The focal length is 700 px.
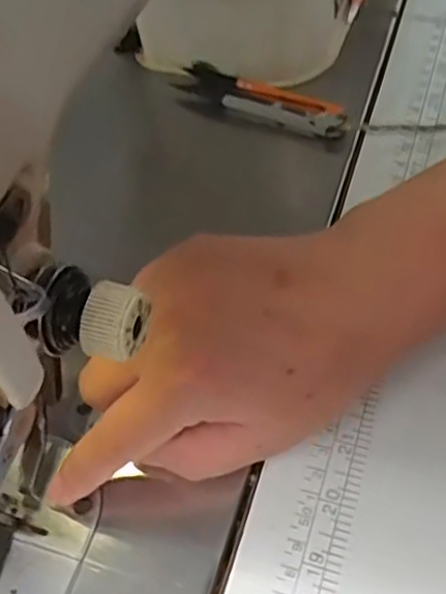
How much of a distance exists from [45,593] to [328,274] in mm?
163

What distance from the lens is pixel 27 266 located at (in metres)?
0.183

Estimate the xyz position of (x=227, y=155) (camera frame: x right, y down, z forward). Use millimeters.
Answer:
(3, -93, 467)

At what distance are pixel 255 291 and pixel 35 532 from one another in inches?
5.17

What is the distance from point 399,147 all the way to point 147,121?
0.186m

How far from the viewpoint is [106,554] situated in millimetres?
271

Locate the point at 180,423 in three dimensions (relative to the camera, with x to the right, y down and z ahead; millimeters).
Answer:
(-15, 44, 244)

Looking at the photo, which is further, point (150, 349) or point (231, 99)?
point (231, 99)

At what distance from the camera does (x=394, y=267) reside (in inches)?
9.85

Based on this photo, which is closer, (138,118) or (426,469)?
(426,469)

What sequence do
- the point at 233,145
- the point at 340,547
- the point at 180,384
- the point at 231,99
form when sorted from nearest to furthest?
the point at 180,384 < the point at 340,547 < the point at 231,99 < the point at 233,145

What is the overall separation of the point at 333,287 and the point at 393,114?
0.536 ft

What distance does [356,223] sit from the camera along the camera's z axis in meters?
0.273

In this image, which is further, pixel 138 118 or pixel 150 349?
pixel 138 118

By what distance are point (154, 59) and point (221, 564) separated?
28.3 cm

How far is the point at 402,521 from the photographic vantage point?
10.56 inches

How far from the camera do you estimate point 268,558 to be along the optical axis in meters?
0.263

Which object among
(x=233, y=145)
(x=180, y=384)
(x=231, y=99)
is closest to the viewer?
(x=180, y=384)

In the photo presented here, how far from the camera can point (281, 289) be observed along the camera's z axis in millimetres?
252

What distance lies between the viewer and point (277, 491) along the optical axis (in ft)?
0.909

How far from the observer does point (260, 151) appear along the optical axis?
45.3 cm

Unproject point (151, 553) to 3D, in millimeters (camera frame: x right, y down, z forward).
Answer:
(-28, 100, 269)

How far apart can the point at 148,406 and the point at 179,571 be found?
0.233ft
